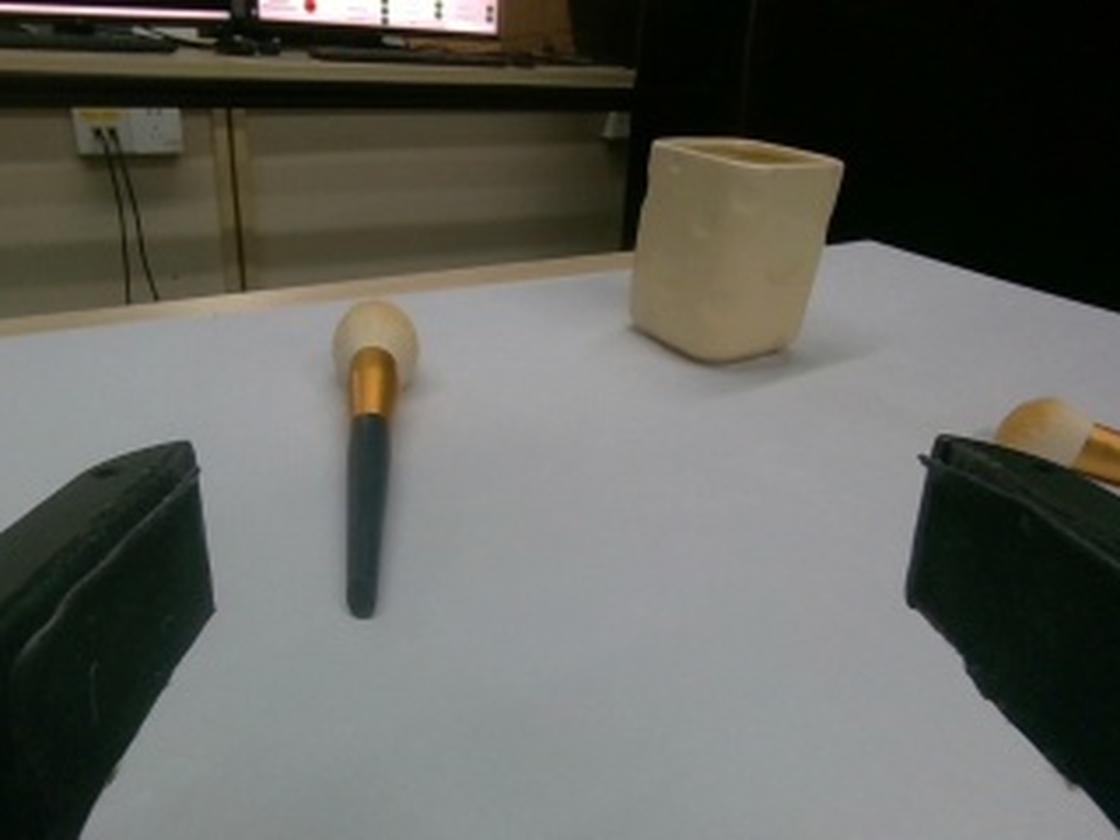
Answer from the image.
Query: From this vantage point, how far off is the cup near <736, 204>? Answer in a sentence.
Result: Relative to the camera, the cup near <736, 204> sits at a depth of 37.6 cm.
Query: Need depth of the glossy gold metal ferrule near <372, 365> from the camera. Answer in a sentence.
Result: The range from the camera to the glossy gold metal ferrule near <372, 365> is 33.2 cm.
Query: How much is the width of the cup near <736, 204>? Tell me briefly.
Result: The breadth of the cup near <736, 204> is about 9.8 cm.
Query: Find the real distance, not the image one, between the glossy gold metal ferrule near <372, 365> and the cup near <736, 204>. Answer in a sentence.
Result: distance from the glossy gold metal ferrule near <372, 365> to the cup near <736, 204> is roughly 19.7 cm
